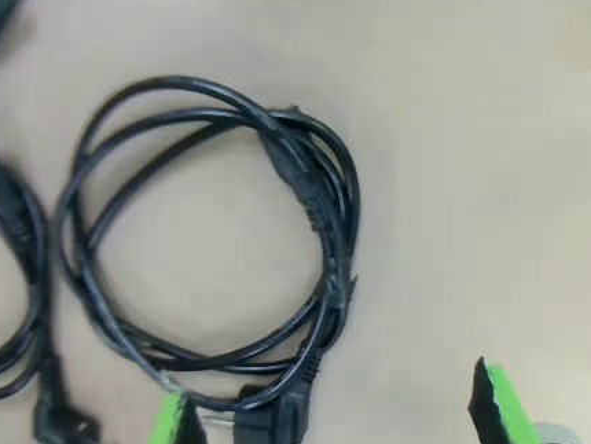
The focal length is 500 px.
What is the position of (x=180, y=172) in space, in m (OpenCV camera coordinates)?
(-0.059, -0.026, 0.252)

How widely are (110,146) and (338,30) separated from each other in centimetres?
12.8

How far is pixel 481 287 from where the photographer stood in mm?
251

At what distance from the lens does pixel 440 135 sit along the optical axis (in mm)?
245

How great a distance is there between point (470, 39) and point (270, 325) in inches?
7.24

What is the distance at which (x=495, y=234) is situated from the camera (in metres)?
0.248

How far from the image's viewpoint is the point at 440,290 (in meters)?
0.252

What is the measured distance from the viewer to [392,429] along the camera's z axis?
260 millimetres

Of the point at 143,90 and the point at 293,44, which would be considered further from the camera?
the point at 293,44

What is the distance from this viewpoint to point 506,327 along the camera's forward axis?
0.827ft

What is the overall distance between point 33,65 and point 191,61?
3.79 inches

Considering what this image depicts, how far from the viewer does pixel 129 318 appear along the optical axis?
10.22 inches

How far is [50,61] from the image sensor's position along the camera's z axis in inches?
9.80

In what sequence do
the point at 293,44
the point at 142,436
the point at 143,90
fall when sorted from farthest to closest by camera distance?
the point at 142,436 → the point at 293,44 → the point at 143,90

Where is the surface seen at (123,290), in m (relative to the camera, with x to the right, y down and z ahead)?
(-0.094, 0.036, 0.258)

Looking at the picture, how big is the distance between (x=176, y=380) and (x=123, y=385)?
0.034 meters

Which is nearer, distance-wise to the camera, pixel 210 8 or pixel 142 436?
pixel 210 8

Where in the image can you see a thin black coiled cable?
(209, 246)
